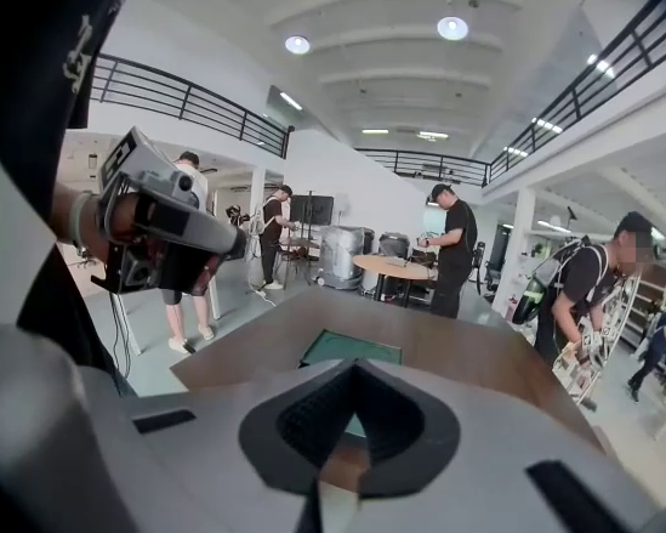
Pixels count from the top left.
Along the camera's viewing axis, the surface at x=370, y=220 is 4.041 m out.
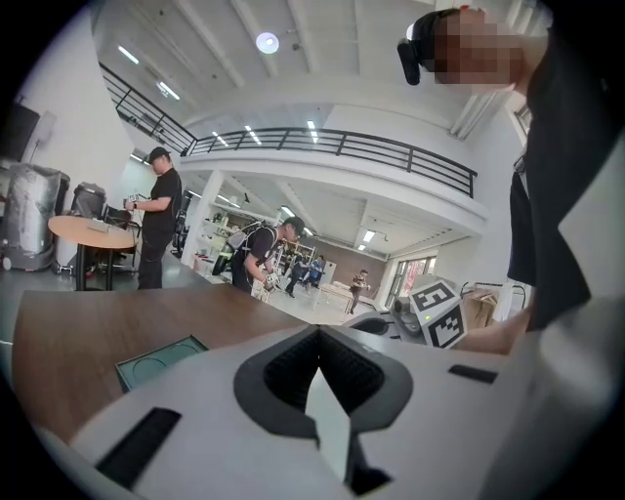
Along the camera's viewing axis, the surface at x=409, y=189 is 1.843 m out.
